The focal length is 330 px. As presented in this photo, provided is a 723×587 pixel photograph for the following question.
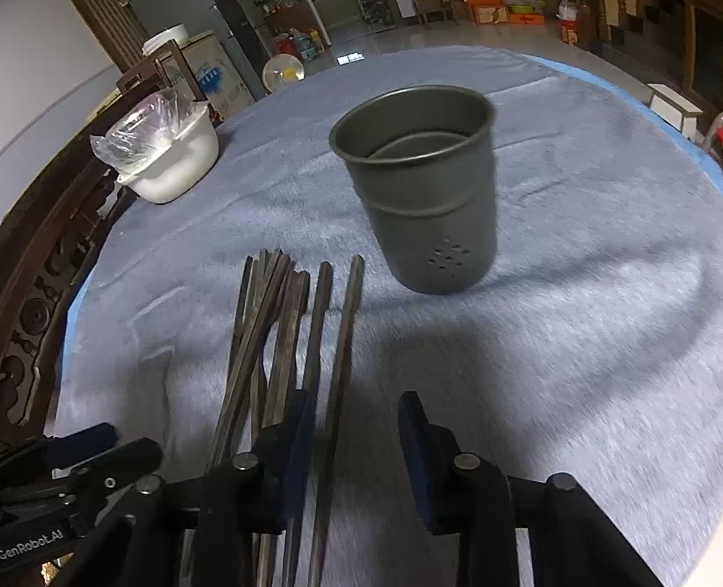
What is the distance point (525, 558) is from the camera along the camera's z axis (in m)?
0.096

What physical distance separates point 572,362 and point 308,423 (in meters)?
0.134

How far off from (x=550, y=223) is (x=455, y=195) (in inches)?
4.29

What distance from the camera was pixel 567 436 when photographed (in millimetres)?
124

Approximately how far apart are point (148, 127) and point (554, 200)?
465 millimetres

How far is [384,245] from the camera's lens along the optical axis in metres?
0.184

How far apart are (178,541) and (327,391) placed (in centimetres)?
12.6

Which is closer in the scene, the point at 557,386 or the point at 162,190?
the point at 557,386

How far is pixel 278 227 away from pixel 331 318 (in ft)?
0.389

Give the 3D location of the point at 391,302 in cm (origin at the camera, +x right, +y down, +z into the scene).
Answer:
(1.8, 0.5, 20.0)

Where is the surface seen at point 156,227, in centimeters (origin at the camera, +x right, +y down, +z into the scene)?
(-28.2, -9.6, 38.7)

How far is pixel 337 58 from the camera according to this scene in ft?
9.202

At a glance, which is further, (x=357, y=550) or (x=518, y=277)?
(x=518, y=277)

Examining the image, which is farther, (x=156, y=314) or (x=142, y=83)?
(x=142, y=83)

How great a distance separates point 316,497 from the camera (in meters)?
0.145

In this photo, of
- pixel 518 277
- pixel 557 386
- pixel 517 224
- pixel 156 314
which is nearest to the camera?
pixel 557 386

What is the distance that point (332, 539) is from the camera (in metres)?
0.130

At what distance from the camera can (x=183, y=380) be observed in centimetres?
21.7

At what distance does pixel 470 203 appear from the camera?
0.141 m

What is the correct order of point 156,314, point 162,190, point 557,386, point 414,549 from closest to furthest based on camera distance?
point 414,549
point 557,386
point 156,314
point 162,190

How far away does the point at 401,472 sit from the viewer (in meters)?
0.142

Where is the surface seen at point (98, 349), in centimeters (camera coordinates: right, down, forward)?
(-29.8, 5.9, 28.2)

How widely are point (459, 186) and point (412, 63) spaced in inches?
18.26
